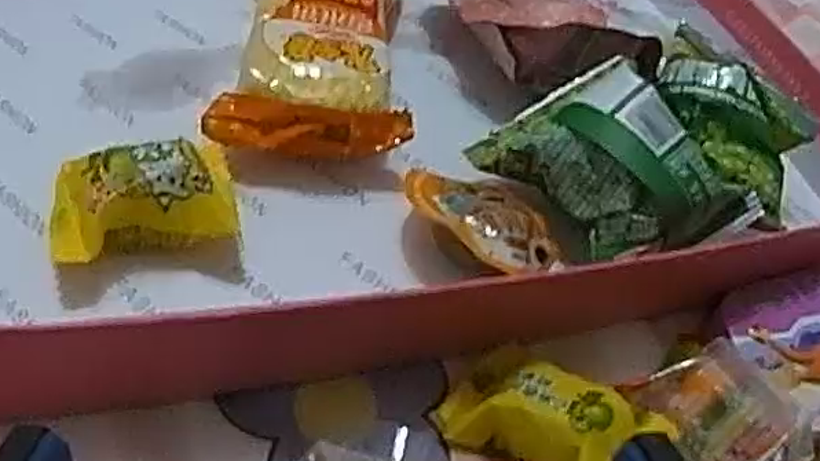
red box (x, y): column 150, row 357
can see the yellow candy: Yep
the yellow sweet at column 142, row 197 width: 1 in
